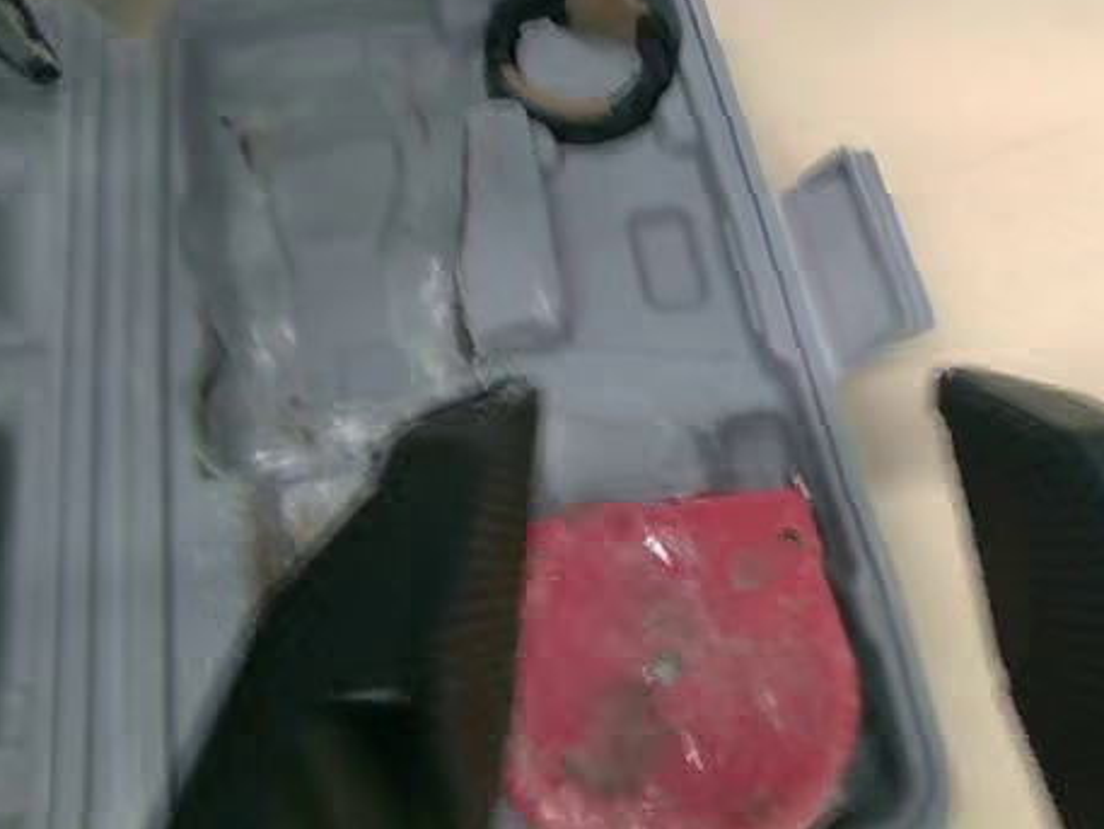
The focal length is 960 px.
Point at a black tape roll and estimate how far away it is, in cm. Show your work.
Location: (585, 6)
Edges: (499, 2), (654, 105)
Apparent size = sqrt((654 - 499)^2 + (105 - 2)^2) = 186 px
True size: about 4.4 cm
Depth = focal length * true size / apparent size = 960 * 4.4 / 186 = 22.7 cm
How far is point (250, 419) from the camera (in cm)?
17.8
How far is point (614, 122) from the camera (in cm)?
20.8
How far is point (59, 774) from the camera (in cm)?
14.7
